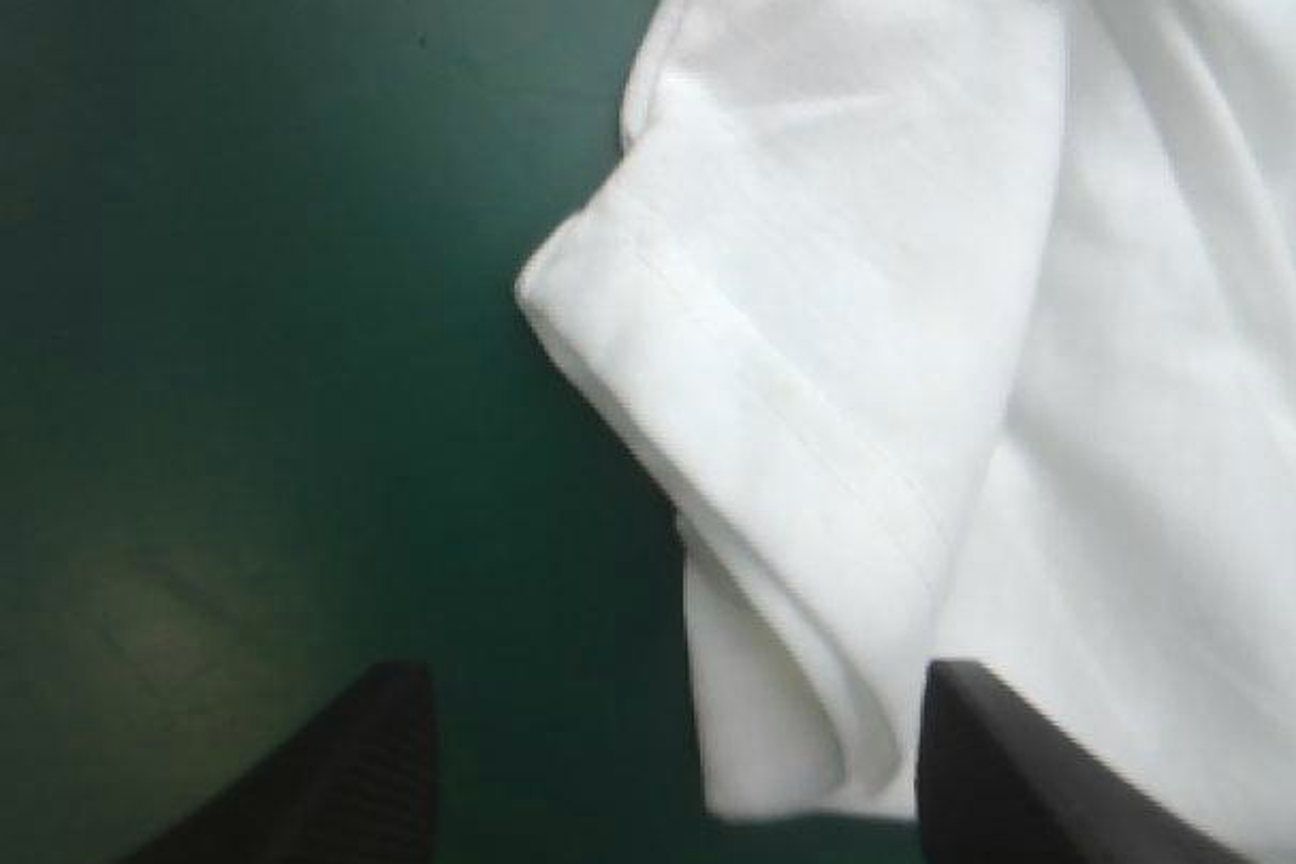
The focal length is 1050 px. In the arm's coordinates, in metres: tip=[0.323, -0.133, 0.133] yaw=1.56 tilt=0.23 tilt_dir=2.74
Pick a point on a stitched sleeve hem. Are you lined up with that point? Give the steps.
Stitched sleeve hem: pixel (748, 455)
Spot straight below the gripper: (657, 610)
Offset right in the picture ~ 0.014 m
Offset up in the picture ~ 0.025 m
Picture right, in the arm's axes = (cos(yaw), sin(yaw)) = (cos(1.56), sin(1.56)) = (0.011, 1.000)
Picture up, in the arm's axes = (-sin(yaw), cos(yaw)) = (-1.000, 0.011)
Move = offset right * picture right + offset up * picture up = 0.014 * (0.011, 1.000) + 0.025 * (-1.000, 0.011) = (-0.025, 0.014) m
Goal = tip + move = (0.323, -0.133) + (-0.025, 0.014) = (0.298, -0.119) m
Length of the move = sqrt((-0.025)**2 + 0.014**2) = 0.029 m
Lined up (within 0.02 m)? 0.029 >= 0.02, so no
